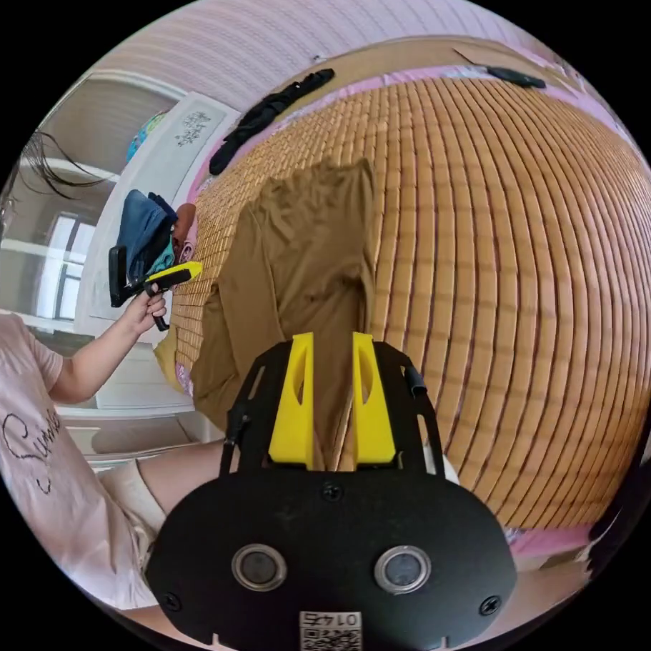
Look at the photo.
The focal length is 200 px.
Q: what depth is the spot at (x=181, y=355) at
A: 59.2 cm
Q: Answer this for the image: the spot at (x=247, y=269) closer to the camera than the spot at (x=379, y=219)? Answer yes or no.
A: No
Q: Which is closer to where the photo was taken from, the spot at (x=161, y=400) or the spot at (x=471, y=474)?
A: The spot at (x=471, y=474)
